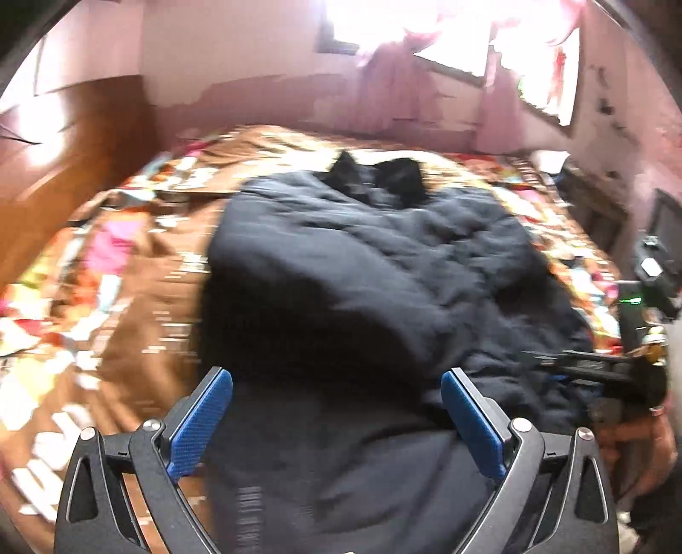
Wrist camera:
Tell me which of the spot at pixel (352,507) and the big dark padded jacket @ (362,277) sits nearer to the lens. The spot at pixel (352,507).
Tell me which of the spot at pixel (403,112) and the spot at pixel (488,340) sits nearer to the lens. The spot at pixel (488,340).
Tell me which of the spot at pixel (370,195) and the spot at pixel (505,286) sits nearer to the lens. The spot at pixel (505,286).
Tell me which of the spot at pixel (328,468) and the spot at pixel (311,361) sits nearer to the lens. The spot at pixel (328,468).
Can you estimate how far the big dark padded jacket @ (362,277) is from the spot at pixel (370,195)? Around 33.6 cm.
